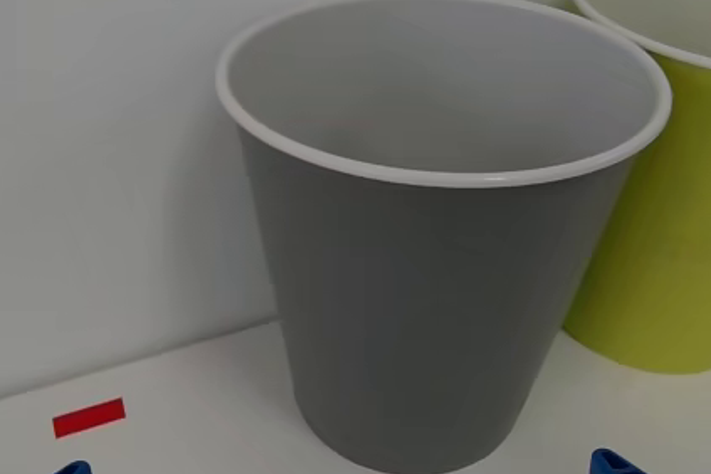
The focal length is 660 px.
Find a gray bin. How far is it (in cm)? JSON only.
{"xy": [434, 269], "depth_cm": 27.7}
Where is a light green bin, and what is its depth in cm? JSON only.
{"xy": [686, 236], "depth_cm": 38.2}
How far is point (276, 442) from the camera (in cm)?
42.7
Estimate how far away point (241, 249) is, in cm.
45.9
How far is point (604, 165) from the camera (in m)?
0.249
